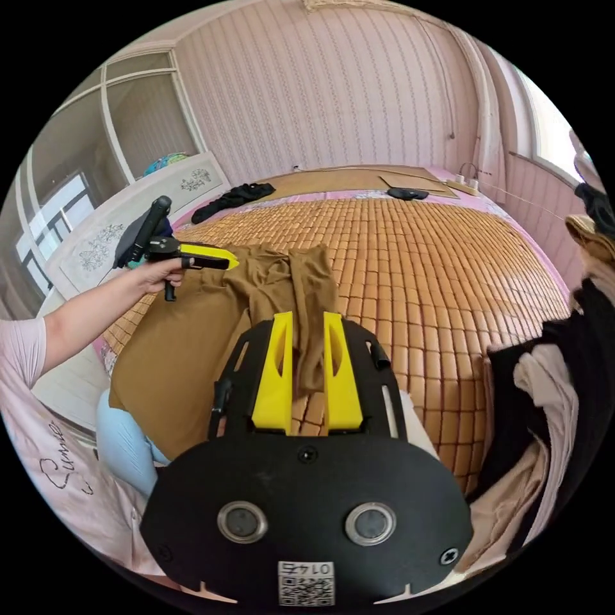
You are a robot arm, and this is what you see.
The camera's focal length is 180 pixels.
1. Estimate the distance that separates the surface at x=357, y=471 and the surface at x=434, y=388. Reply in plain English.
They're about 21.1 cm apart.
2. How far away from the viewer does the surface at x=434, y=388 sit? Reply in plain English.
The depth is 18.3 cm.
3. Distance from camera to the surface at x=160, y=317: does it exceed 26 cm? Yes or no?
Yes.
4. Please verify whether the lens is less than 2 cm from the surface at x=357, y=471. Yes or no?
No.
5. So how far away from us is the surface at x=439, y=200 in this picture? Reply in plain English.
It's roughly 52.9 cm from the lens.
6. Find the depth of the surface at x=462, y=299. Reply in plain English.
Around 24.9 cm.
